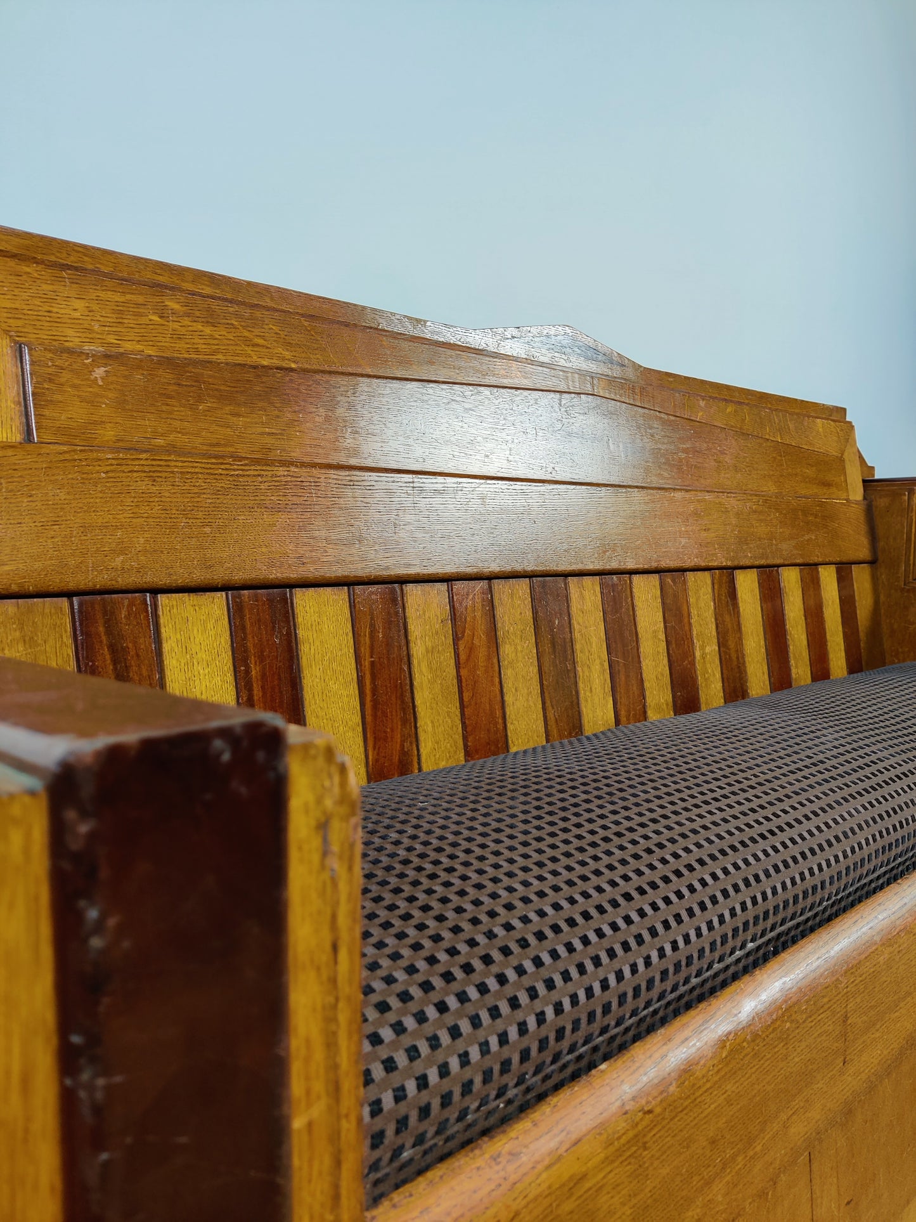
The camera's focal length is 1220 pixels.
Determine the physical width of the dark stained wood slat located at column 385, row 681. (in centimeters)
7 centimeters
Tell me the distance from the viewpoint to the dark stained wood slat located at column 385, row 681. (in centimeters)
164 centimeters
